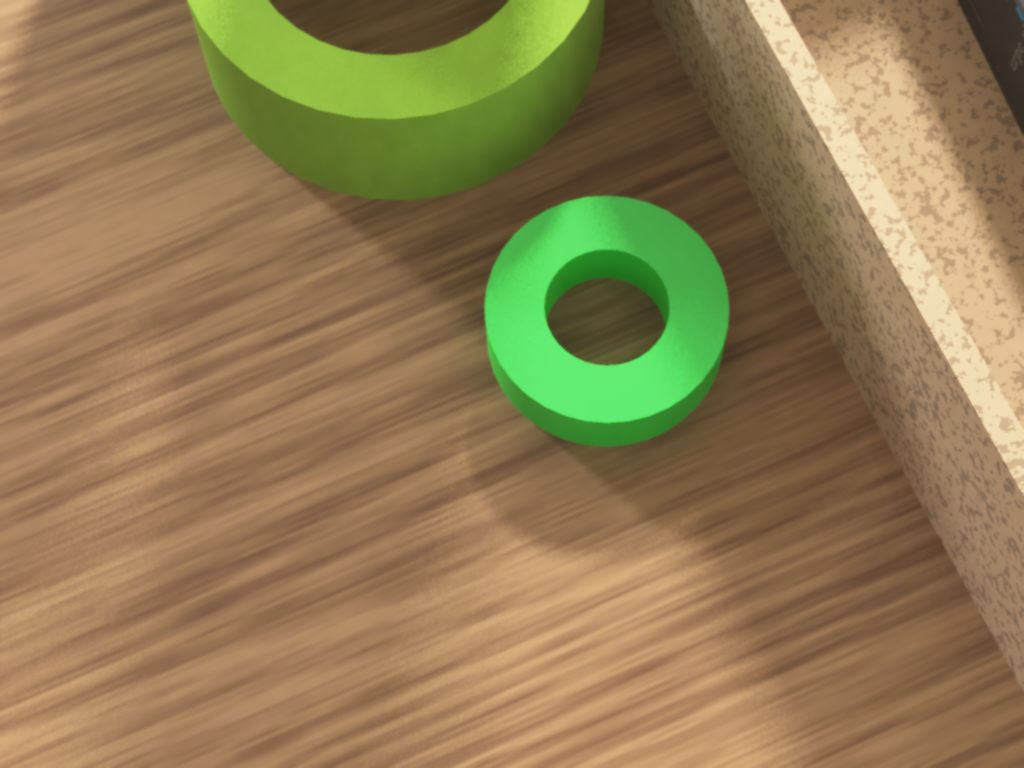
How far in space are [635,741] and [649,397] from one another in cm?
8.5

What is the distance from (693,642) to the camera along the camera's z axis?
0.56 meters

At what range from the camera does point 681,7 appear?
58.9 centimetres

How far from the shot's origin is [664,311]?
1.908 ft

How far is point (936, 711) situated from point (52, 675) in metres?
0.22

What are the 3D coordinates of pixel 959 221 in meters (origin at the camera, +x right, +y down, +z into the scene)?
(0.119, -0.043, 0.592)

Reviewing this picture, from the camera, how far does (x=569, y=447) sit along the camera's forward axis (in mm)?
575

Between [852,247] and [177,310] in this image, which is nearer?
[852,247]

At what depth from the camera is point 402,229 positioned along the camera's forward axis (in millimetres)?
597

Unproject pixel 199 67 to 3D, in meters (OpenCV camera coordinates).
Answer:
(-0.086, -0.087, 0.615)

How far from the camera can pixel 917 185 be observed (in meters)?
0.59

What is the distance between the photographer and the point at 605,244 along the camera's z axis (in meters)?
0.57

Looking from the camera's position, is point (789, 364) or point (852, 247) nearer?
point (852, 247)

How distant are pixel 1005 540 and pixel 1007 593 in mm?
21

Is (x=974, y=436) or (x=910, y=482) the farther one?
(x=910, y=482)

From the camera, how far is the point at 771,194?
1.907ft

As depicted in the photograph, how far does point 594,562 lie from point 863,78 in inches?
6.07

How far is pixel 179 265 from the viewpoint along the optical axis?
59.4 centimetres

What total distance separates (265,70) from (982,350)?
19.8cm

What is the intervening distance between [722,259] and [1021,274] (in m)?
0.08

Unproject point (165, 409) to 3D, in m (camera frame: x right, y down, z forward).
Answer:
(-0.090, 0.007, 0.581)
